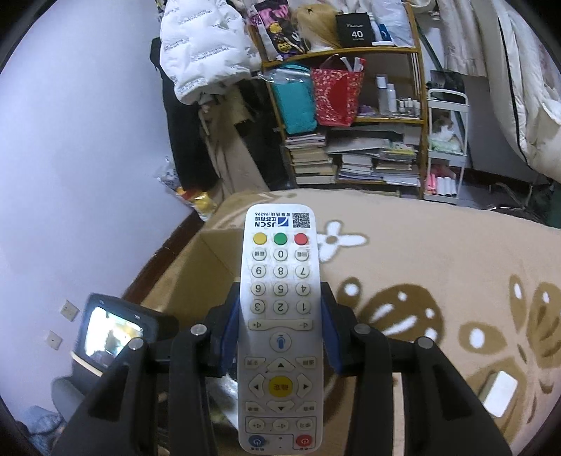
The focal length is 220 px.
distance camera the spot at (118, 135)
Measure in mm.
741 millimetres
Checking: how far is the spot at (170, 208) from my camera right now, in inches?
44.1 inches
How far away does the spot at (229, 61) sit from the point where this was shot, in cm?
53.9 centimetres
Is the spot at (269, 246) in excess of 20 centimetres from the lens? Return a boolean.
false
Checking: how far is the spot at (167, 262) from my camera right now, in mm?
1121 millimetres
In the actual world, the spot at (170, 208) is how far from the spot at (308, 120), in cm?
86.9 centimetres
